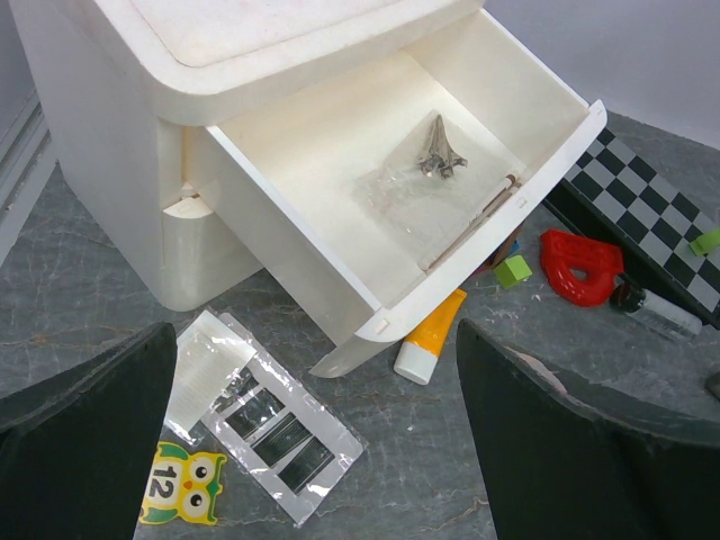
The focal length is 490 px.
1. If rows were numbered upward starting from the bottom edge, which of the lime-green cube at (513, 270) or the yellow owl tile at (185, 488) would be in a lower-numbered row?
The yellow owl tile.
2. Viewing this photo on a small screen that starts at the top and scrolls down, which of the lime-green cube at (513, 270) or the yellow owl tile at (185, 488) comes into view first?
The lime-green cube.
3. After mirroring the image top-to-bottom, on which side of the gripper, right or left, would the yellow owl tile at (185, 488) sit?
Left.
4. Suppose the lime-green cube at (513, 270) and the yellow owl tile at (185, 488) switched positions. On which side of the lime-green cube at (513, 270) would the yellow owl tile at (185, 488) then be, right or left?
Right.
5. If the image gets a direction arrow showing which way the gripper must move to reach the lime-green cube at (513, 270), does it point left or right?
Right.
